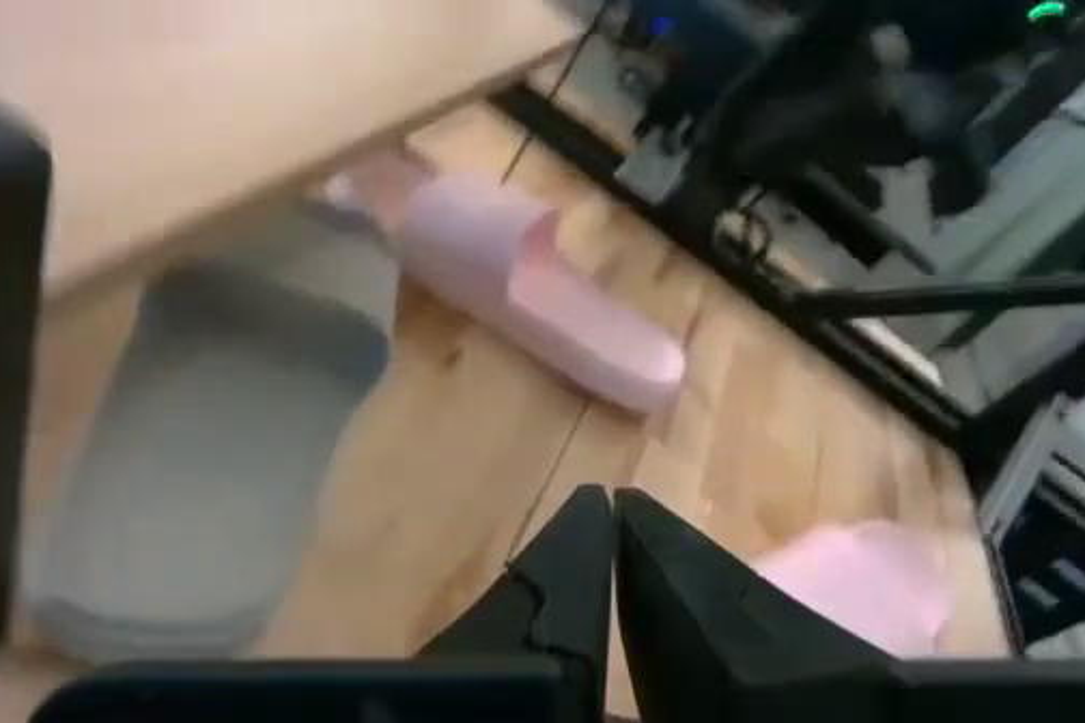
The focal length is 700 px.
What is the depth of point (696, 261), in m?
0.662
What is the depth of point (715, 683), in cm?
6.0
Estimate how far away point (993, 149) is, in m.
0.276
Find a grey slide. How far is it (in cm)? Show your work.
Location: (199, 465)
Opposite edges: (105, 389), (323, 481)
Size in the image = √((323 − 105)² + (481 − 389)²) = 237 px
Physical size ≈ 9.3 cm
Depth = focal length × physical size ÷ size in the image = 700 × 9.3 ÷ 237 = 27.5 cm
